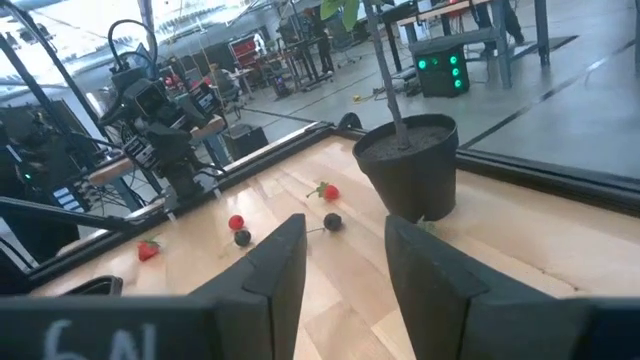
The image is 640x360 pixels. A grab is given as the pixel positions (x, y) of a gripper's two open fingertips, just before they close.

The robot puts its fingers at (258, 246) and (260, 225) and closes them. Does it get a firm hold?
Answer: No

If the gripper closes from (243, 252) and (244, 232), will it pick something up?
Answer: Yes

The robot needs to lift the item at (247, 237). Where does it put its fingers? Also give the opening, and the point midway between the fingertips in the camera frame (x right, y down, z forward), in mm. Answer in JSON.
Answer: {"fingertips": [[225, 251], [262, 229]], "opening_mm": 62, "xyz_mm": [-117, 92, 499]}

